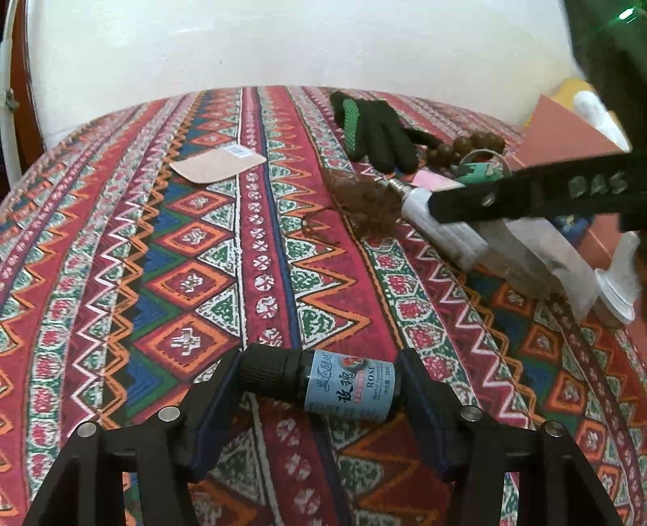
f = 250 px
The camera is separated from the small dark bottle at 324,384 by 9 centimetres.
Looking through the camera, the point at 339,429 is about 9 centimetres away.
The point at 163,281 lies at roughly 13 centimetres from the camera.
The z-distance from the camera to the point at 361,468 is 8 centimetres.
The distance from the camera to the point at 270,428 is 9 centimetres.
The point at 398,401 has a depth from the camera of 9 centimetres.
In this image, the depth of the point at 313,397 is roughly 8 centimetres.
